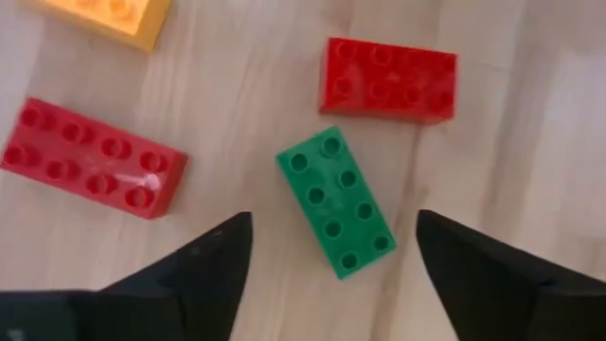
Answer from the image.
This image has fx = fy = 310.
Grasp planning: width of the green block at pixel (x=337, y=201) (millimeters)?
31 mm
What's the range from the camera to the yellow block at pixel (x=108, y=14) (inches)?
4.9 in
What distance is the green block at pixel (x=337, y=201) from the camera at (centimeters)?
13.7 cm
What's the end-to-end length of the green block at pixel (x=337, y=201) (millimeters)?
62 mm
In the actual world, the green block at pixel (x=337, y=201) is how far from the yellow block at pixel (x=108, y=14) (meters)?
0.124 m
